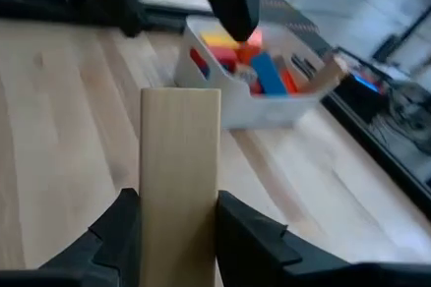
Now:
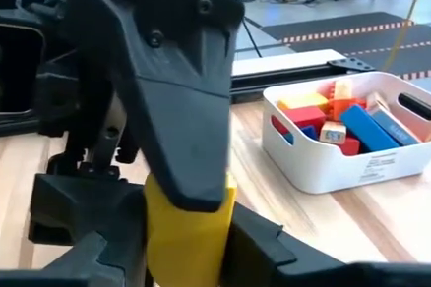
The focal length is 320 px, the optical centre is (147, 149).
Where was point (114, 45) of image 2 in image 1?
moved
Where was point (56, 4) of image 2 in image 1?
out of view
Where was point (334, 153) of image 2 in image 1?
[242, 94]
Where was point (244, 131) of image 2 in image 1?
[157, 60]
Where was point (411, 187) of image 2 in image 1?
[289, 137]
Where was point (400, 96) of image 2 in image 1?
[293, 53]
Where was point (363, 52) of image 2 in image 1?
hidden
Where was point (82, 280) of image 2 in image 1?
on the gripper
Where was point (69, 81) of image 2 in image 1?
moved
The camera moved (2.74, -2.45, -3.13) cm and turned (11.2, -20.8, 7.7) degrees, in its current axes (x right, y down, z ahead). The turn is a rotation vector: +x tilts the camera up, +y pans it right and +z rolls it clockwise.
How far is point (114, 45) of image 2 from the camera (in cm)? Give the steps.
In image 1: it moved, so can't triangulate
Depth by eye ≈ 9.6 cm
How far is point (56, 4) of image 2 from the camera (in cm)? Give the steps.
In image 1: out of view, so can't triangulate
Depth by eye ≈ 14.1 cm
